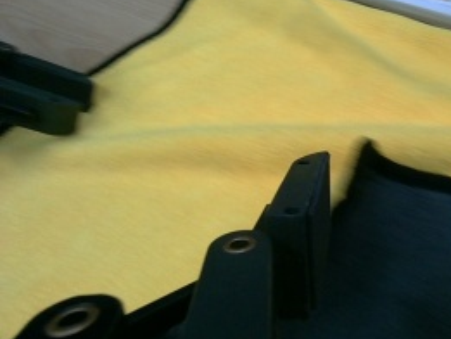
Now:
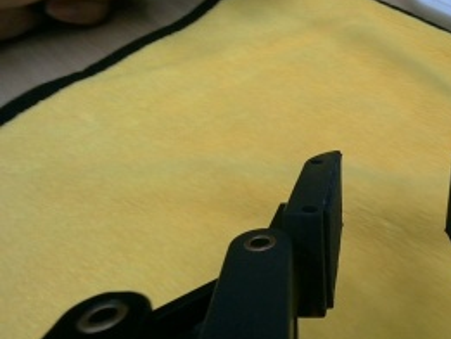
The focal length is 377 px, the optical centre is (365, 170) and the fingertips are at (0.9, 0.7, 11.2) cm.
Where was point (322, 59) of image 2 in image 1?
[269, 46]
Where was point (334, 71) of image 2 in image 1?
[279, 54]
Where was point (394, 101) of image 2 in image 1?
[328, 72]
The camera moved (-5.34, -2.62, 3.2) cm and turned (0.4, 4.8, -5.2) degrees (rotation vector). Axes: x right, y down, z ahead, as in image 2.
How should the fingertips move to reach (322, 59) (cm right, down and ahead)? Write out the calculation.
In image 1: (269, 46)
Lens distortion: small
Without the rotation = (269, 46) rotated by (-0.4, -4.8, 5.2) degrees = (247, 36)
Parallax in x = 247 - 322 = -75 px
Pixels from centre = 247 - 365 = -118 px
Depth = (focal length * move right - pixels from centre * move ahead) / parallax = (377 * (-5.34) - (-118) * 3.2) / (-75) = (-2013.18 - (-377.6)) / (-75) = -1635.58 / (-75) = 21.8 cm
Right of the camera = (x - centre x) * depth / focal length = (322 - 365) * 21.8 / 377 = -2.5 cm
Down from the camera = (y - centre y) * depth / focal length = (59 - 170) * 21.8 / 377 = -6.4 cm
From the fingertips = (right, down, depth) - fingertips = (-2.5, -6.4, 21.8) - (0.9, 0.7, 11.2) = (-3.4, -7.1, 10.6) cm
Would closing now pinch that exact spot? no
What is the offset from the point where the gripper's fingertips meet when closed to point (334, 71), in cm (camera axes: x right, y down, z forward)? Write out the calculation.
In image 1: (279, 54)
Lens distortion: small
Without the rotation = (279, 54) rotated by (-0.4, -4.8, 5.2) degrees = (256, 45)
Parallax in x = 256 - 334 = -78 px
Pixels from centre = 256 - 365 = -109 px
Depth = (focal length * move right - pixels from centre * move ahead) / parallax = (377 * (-5.34) - (-109) * 3.2) / (-78) = (-2013.18 - (-348.8)) / (-78) = -1664.38 / (-78) = 21.3 cm
Right of the camera = (x - centre x) * depth / focal length = (334 - 365) * 21.3 / 377 = -1.8 cm
Down from the camera = (y - centre y) * depth / focal length = (71 - 170) * 21.3 / 377 = -5.6 cm
From the fingertips = (right, down, depth) - fingertips = (-1.8, -5.6, 21.3) - (0.9, 0.7, 11.2) = (-2.7, -6.3, 10.1) cm
Would closing now pinch that exact spot? no
